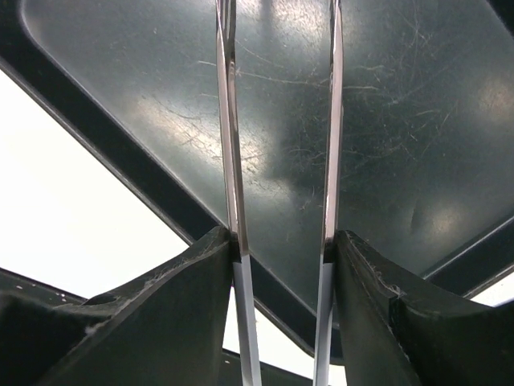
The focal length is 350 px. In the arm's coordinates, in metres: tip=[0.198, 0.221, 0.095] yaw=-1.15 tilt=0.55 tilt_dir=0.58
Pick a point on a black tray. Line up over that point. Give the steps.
Black tray: pixel (486, 162)
Going straight down, the gripper lands at: (296, 177)
Error right in the image ≈ 0.121 m
Error up in the image ≈ 0.013 m
Image right, in the arm's axes = (cos(yaw), sin(yaw)) = (cos(-1.15), sin(-1.15)) = (0.408, -0.913)
Image up, in the arm's axes = (-sin(yaw), cos(yaw)) = (0.913, 0.408)
Move = error right × image right + error up × image up = 0.121 × (0.408, -0.913) + 0.013 × (0.913, 0.408) = (0.061, -0.105) m
New position = tip + move = (0.198, 0.221) + (0.061, -0.105) = (0.259, 0.116) m
Length of the move = √(0.061² + (-0.105)²) = 0.121 m
Lined up already (within 0.02 m)? 0.121 ≥ 0.02, so no
